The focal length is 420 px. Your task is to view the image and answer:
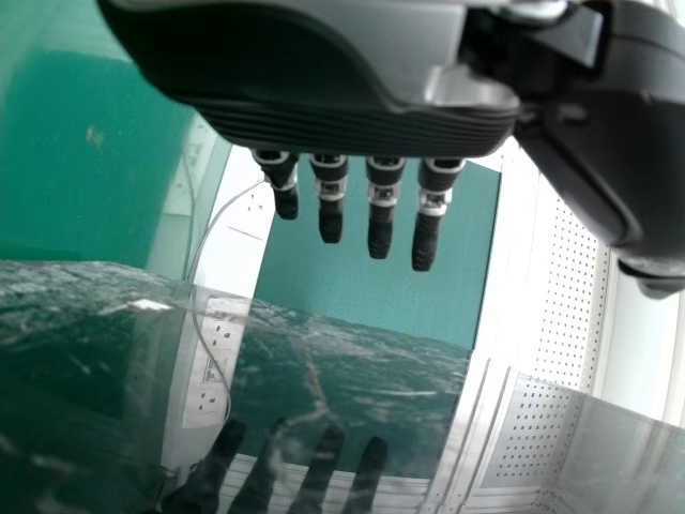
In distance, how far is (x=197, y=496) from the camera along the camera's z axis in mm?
49

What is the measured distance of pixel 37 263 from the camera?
17.6cm
